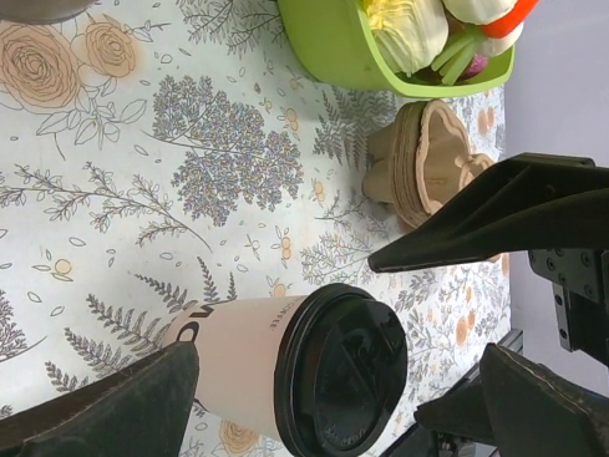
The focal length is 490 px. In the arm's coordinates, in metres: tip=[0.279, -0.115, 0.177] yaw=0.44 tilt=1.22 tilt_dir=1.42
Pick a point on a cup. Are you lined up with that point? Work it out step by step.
Cup: pixel (305, 371)
Going straight down, the gripper lands at: (70, 333)
Offset right in the image ~ 0.044 m
Offset up in the image ~ -0.014 m
Image right, in the arm's axes = (cos(yaw), sin(yaw)) = (cos(0.44), sin(0.44)) = (0.905, 0.426)
Image up, in the arm's axes = (-sin(yaw), cos(yaw)) = (-0.426, 0.905)
Move = offset right * image right + offset up * image up = 0.044 * (0.905, 0.426) + (-0.014) * (-0.426, 0.905) = (0.046, 0.006) m
Target = tip + move = (0.279, -0.115) + (0.046, 0.006) = (0.325, -0.109) m
Length of the move = sqrt(0.046**2 + 0.006**2) = 0.046 m
Lined up (within 0.02 m)? 0.046 >= 0.02, so no
